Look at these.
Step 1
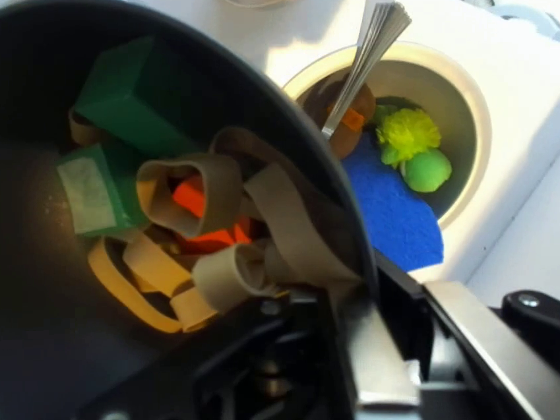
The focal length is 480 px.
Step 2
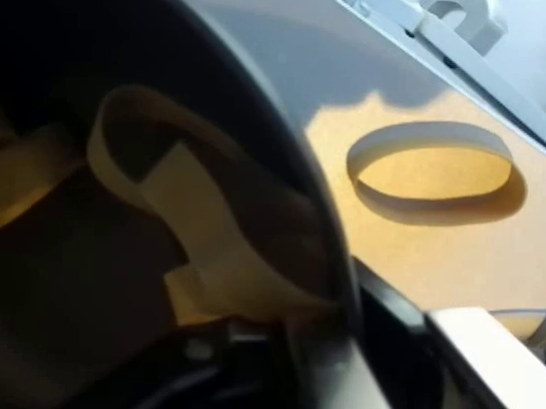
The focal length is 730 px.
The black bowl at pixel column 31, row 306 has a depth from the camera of two hundred four millimetres.
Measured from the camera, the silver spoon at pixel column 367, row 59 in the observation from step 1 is two hundred eighty-one millimetres away.
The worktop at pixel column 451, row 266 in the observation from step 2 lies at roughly two hundred fifty-four millimetres from the camera.
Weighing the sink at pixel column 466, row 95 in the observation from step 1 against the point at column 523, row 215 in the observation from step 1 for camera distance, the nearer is the sink at pixel column 466, row 95 in the observation from step 1.
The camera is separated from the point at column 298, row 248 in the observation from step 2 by one hundred forty-two millimetres.
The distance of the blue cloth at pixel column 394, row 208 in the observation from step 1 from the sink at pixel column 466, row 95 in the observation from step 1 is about eighty-nine millimetres.
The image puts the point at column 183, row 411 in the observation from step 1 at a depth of eighty-two millimetres.
